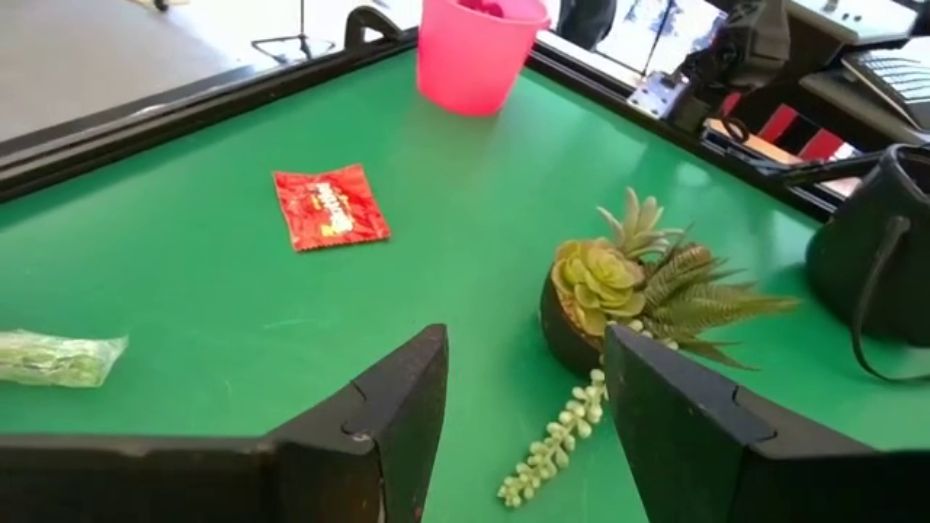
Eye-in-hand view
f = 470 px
Operator: For a robot that picked up the red packet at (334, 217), which way would it carry it to reach the bucket at (475, 44), left or right in the frame?
Robot: Right.
Operator: Assuming the bucket at (475, 44) stays put, should the red packet be carried down or up in the picture to reach it?
Robot: Up.
Operator: Is the red packet too wide to be grasped by fingers that can open only to 2 inches?
Robot: Yes.
